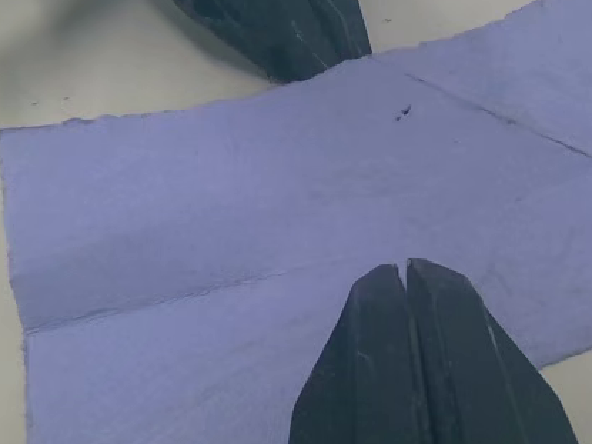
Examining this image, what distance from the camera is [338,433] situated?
2.39 inches

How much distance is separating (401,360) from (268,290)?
0.043 m

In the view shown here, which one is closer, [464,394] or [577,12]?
[464,394]

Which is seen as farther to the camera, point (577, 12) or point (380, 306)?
point (577, 12)

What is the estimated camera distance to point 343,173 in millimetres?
116

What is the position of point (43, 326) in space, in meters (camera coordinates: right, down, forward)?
(-0.046, 0.019, 0.107)

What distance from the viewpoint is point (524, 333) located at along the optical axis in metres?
0.096

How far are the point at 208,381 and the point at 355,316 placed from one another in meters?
0.036

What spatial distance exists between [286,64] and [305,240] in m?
0.042

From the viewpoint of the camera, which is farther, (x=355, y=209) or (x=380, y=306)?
(x=355, y=209)

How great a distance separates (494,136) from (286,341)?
0.062m

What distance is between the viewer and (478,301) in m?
0.076

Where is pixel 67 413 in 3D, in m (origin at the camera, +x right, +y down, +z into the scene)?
(-0.038, 0.032, 0.098)

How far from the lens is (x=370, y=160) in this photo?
4.57 inches

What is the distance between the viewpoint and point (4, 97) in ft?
0.469

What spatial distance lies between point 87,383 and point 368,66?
0.287 feet

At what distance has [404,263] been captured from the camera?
4.13 inches

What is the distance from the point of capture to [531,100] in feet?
0.393

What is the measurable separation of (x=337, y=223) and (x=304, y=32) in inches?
1.68

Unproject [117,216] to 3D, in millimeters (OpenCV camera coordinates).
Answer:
(-35, -1, 115)

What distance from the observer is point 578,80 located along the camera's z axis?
0.396 feet
